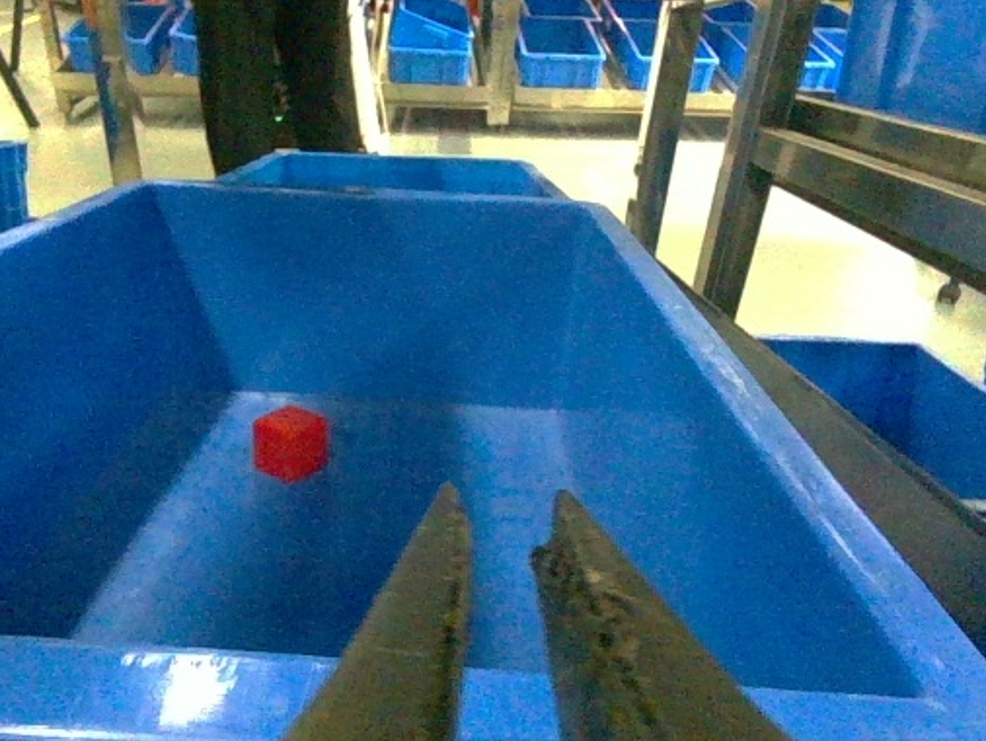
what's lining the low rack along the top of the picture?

a row of blue plastic bins

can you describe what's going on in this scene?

a gripper with two dark, worn, pointed fingers is reaching over a large blue bin that has just a small red cube inside. around it are more blue bins, metal frames and a pale shiny floor. someone in dark trousers seems to be standing just past the bin.

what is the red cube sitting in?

a big blue plastic bin

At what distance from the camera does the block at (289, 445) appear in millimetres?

505

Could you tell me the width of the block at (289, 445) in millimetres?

49

